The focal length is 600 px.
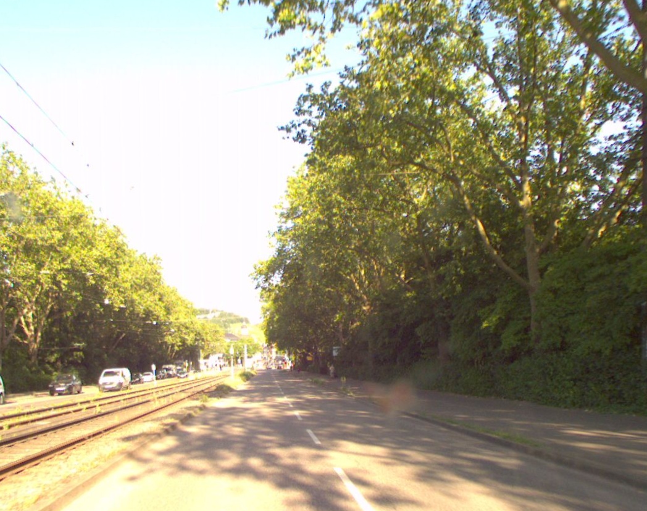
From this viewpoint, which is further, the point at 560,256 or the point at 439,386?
the point at 439,386

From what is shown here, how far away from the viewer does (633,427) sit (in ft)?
41.8

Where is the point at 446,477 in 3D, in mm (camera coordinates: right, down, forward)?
(1702, 3071, 8254)

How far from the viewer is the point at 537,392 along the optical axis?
19722 mm

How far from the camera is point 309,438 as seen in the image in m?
13.0

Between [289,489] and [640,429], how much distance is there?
836 centimetres

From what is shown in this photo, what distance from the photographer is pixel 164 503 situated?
21.0ft

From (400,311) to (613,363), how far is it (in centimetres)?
1951

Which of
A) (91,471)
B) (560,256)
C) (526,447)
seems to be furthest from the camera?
(560,256)

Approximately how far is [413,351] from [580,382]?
21793 millimetres

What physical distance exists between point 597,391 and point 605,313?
2.09 meters

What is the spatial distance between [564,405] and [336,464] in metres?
11.1

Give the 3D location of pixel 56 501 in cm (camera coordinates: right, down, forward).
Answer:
(-289, 259, 584)

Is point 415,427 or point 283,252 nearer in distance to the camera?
point 415,427

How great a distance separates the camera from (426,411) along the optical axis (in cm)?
1948

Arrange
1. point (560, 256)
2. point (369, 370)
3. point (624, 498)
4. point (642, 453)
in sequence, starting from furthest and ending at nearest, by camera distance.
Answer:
point (369, 370) > point (560, 256) > point (642, 453) > point (624, 498)

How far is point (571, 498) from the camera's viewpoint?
698cm

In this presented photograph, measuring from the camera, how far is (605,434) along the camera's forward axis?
1194 centimetres

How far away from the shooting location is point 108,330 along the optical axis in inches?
2936

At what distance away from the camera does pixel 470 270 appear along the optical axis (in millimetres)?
24001

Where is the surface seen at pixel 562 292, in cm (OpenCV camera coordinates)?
(678, 117, 1847)

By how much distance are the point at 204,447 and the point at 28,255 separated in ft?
158

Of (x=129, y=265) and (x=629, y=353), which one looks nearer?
(x=629, y=353)
